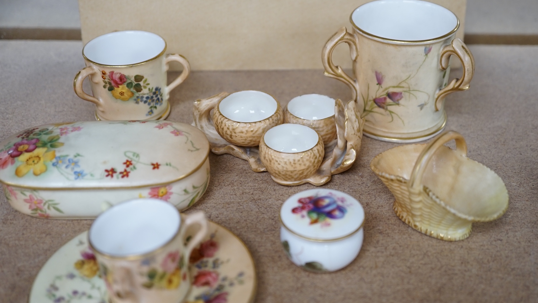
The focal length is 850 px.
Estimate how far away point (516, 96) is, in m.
0.608
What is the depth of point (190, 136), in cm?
48.7
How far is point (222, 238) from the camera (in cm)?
44.8
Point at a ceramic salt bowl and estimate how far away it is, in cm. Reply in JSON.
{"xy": [440, 187], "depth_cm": 48.2}
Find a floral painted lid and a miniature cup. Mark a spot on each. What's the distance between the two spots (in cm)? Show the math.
Floral painted lid: at (322, 214), depth ≈ 44.0 cm
Miniature cup: at (401, 67), depth ≈ 51.9 cm
Offset in the image plane ≈ 9.6 cm
Depth offset = 51.9 - 44.0 = 7.9 cm
Total distance = sqrt(offset in the image plane^2 + depth offset^2) = sqrt(9.6^2 + 7.9^2) = 12.4 cm
